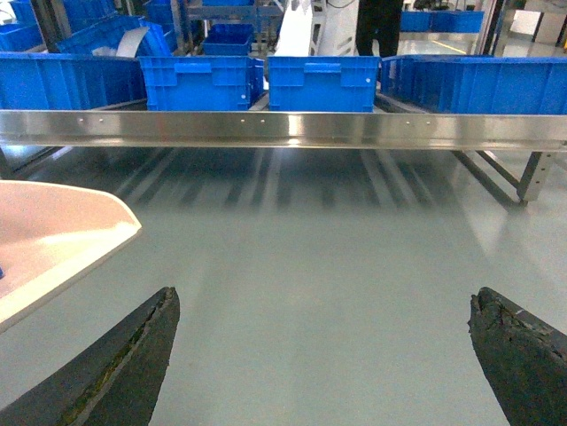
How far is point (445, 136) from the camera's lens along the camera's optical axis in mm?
1011

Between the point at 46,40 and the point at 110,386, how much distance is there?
173.4 centimetres

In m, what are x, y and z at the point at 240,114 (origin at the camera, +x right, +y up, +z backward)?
(-0.132, 0.299, -0.995)

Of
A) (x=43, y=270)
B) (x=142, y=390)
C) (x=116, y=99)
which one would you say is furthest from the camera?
(x=116, y=99)

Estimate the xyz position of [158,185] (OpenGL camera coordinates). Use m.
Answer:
(-0.527, 0.147, -1.451)

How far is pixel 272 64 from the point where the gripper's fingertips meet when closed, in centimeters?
95.8

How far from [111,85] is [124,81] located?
0.331 ft

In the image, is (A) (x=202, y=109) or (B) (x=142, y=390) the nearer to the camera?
(B) (x=142, y=390)

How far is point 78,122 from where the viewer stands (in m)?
1.019

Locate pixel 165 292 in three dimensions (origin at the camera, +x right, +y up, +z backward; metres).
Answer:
(-0.034, -0.020, -0.098)

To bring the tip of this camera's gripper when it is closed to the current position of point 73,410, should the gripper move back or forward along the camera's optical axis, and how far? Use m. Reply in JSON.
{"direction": "back", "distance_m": 0.041}

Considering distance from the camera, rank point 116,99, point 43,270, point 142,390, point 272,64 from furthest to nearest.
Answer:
point 116,99
point 272,64
point 43,270
point 142,390

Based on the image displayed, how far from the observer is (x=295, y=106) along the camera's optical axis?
105.5 centimetres

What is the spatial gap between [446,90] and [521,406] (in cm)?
115.9

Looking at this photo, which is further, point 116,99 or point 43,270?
point 116,99

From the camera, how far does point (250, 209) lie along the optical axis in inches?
50.07

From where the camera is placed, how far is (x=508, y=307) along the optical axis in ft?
0.297

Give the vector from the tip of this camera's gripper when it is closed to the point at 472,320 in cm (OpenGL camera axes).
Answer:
(4.6, -0.6, -0.3)

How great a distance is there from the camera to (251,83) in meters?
1.209

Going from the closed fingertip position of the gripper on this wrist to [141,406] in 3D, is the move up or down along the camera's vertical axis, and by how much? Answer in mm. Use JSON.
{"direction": "down", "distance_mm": 19}

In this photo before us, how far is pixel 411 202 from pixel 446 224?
0.548ft

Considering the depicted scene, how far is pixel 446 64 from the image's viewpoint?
40.40 inches

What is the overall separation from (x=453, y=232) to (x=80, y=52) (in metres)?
1.583

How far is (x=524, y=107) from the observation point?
100.6cm

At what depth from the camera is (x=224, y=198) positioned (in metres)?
1.347

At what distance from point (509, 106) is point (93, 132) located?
1196 millimetres
